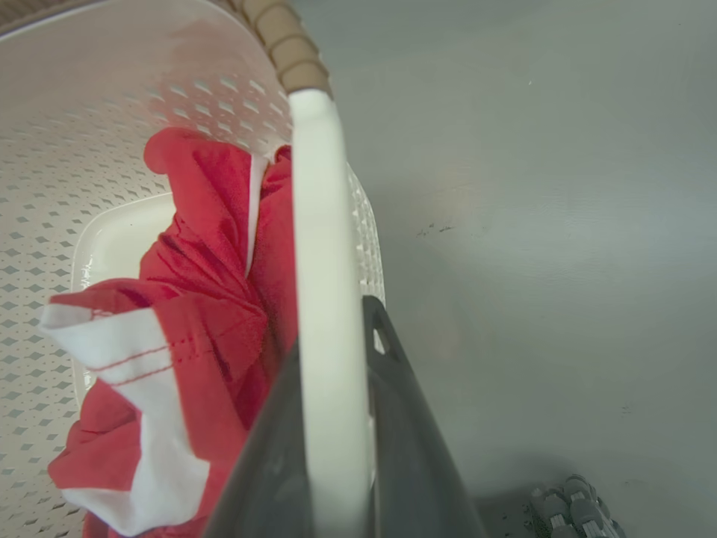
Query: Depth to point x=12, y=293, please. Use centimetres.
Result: 24.1 centimetres.
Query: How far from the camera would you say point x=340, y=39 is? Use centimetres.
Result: 38.8 centimetres.
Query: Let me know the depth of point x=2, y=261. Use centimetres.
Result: 23.7 centimetres.
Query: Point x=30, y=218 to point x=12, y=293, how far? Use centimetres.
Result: 5.2 centimetres.
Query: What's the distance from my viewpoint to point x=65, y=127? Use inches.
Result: 8.3 inches.
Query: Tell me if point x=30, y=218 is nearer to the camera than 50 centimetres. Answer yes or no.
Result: Yes.
